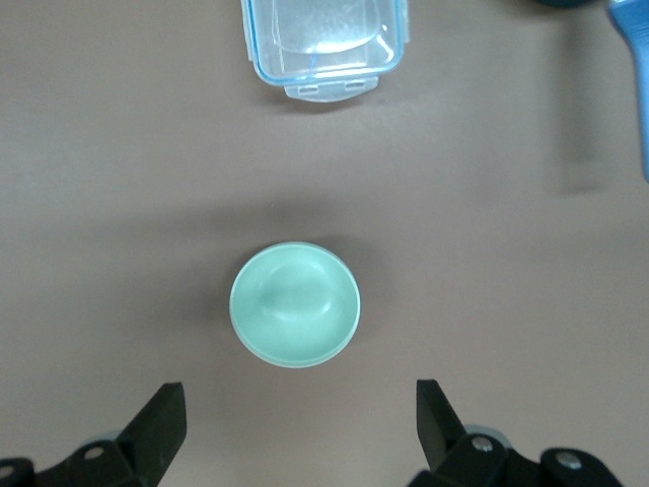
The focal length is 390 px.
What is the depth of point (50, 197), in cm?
42.0
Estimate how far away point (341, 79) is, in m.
0.34
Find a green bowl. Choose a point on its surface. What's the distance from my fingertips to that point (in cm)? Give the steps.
Where the fingertips would meet: at (301, 388), depth ≈ 16.4 cm
Green bowl: at (296, 296), depth ≈ 44.3 cm
Forward = object depth - fingertip depth = 44.3 - 16.4 = 27.9 cm
Right of the fingertips ≈ -2.3 cm
Down from the fingertips ≈ -0.2 cm
Distance = √(forward² + right² + down²) = √(27.9² + (-2.3)² + (-0.2)²) = 28.0 cm
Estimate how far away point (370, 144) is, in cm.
41.2
